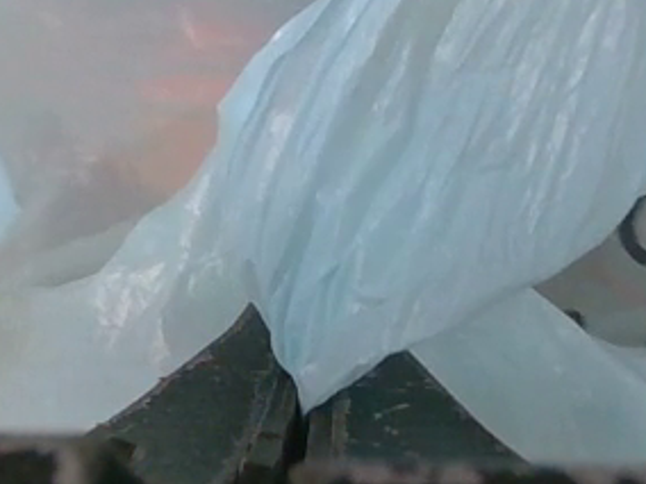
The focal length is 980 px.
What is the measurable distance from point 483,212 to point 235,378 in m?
0.031

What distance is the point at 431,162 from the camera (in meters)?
0.103

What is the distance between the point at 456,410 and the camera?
8.8 centimetres

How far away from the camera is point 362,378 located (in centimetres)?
9.7

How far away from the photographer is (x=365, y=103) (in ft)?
0.331

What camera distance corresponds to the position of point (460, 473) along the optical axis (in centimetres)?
3.5

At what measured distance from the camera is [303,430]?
0.085 meters

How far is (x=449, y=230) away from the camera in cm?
10.4

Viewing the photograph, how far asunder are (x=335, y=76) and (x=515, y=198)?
0.023 meters

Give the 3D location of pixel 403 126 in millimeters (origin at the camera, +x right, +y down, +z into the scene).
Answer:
(8, -12, 102)

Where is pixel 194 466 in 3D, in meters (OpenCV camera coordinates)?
(-0.009, 0.017, 0.075)

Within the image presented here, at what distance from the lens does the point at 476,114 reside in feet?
0.338

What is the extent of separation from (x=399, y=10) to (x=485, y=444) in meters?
0.046

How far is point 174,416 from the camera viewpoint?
0.286 ft

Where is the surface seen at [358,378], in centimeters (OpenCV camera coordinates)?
(0.4, 1.3, 9.7)
